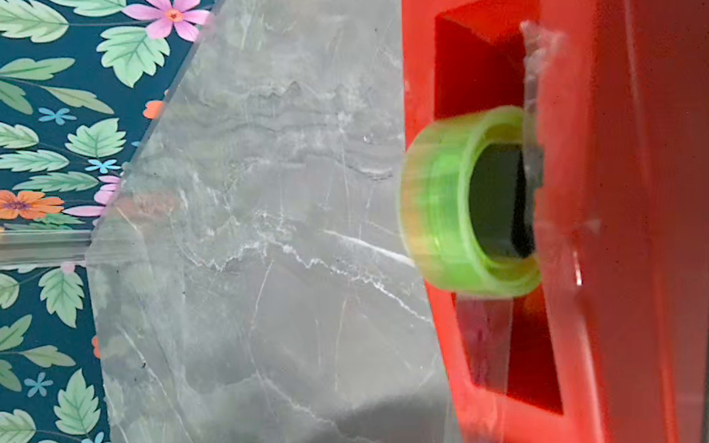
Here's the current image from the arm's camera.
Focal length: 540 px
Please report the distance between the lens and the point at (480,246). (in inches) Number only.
4.4
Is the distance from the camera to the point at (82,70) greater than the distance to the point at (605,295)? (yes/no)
Yes
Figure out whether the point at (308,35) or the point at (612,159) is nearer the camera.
point at (612,159)
